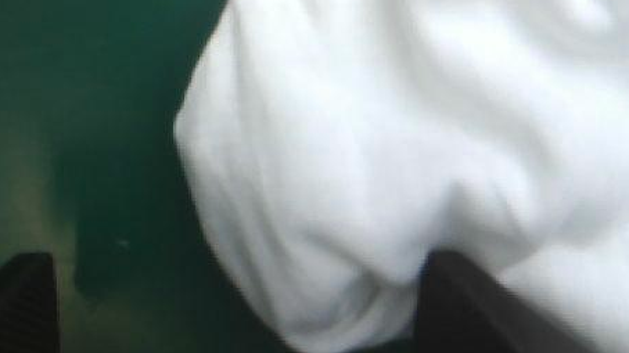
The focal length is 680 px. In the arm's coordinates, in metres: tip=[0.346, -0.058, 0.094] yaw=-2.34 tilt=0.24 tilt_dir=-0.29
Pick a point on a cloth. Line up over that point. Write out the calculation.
Cloth: pixel (442, 61)
Spot straight below the gripper: (245, 295)
Offset right in the picture ≈ 0.034 m
Offset up in the picture ≈ 0.041 m
Picture right, in the arm's axes = (cos(yaw), sin(yaw)) = (cos(-2.34), sin(-2.34)) = (-0.696, -0.718)
Picture up, in the arm's axes = (-sin(yaw), cos(yaw)) = (0.718, -0.696)
Move = offset right * picture right + offset up * picture up = 0.034 * (-0.696, -0.718) + 0.041 * (0.718, -0.696) = (0.006, -0.053) m
Goal = tip + move = (0.346, -0.058) + (0.006, -0.053) = (0.352, -0.111) m
Distance to move = sqrt(0.006^2 + (-0.053)^2) = 0.053 m
Lined up to begin with (within 0.02 m)? 0.053 >= 0.02, so no
